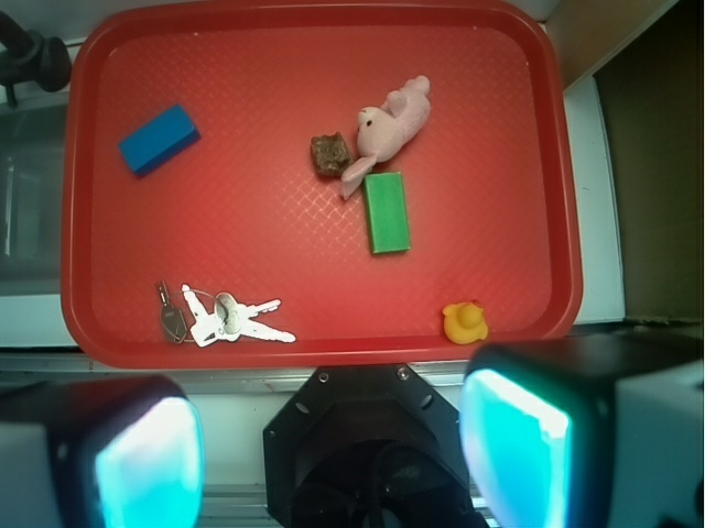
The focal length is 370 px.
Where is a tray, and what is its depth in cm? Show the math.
Location: (253, 242)
Edge pixels: (65, 187), (571, 180)
Span in pixels = √((571 - 65)² + (187 - 180)²) = 506 px
Physical span ≈ 40.7 cm
Distance = focal length · physical span / span in pixels = 370 · 40.7 / 506 = 29.8 cm
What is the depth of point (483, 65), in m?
0.303
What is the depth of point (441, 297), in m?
0.288
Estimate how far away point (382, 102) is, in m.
0.300
